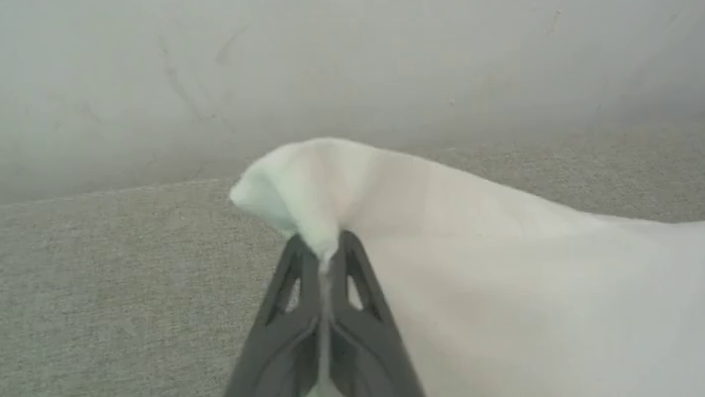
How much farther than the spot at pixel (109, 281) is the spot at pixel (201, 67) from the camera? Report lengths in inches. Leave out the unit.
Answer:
4.2
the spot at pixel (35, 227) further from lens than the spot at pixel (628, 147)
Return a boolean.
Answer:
false
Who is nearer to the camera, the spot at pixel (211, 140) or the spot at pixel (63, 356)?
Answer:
spot at pixel (63, 356)
